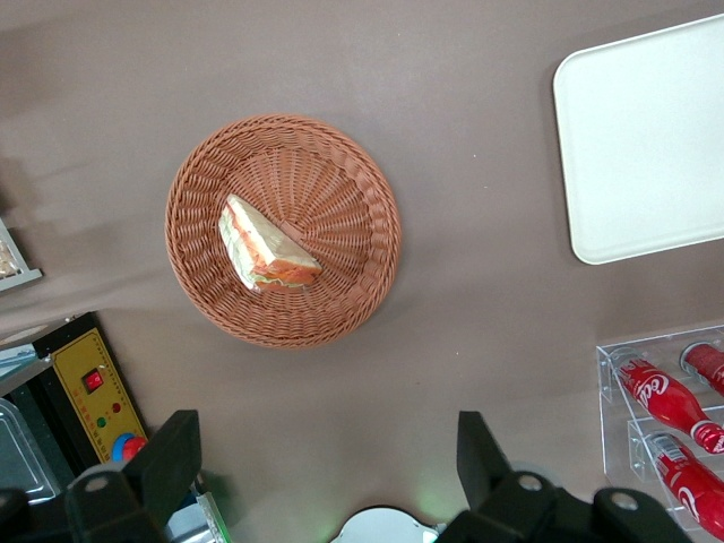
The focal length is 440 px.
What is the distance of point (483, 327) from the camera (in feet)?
2.037

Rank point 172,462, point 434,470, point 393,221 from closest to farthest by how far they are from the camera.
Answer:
point 172,462 < point 393,221 < point 434,470

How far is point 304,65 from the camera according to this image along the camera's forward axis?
53.6 cm

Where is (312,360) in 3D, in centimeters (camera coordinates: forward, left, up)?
(64.4, 7.7, -12.1)

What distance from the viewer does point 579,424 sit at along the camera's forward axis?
0.657 metres

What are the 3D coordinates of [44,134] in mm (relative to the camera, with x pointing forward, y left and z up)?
(570, 419, 187)

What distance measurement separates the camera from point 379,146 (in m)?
0.558

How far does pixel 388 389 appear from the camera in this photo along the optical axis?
0.652 m

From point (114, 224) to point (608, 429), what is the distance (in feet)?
2.529

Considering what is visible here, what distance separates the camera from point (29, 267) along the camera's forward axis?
2.027 ft

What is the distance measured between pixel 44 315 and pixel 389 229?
0.522 meters

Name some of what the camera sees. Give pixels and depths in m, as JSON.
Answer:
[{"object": "triangular white-bread sandwich", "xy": [264, 248], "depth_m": 0.482}]

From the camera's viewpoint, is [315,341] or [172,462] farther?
[315,341]

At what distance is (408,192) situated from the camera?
0.573m

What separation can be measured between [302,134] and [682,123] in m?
0.465

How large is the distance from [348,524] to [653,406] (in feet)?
1.558

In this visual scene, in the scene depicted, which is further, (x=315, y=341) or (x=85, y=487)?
(x=315, y=341)

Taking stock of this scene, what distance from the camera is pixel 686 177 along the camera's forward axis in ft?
1.814
